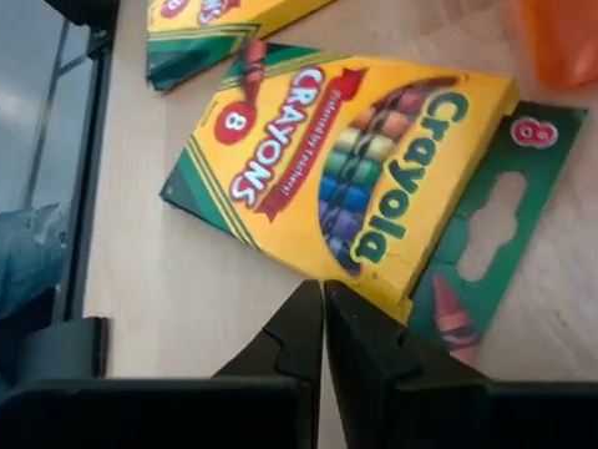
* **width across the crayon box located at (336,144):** 0.07 m
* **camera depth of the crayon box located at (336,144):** 0.12 m
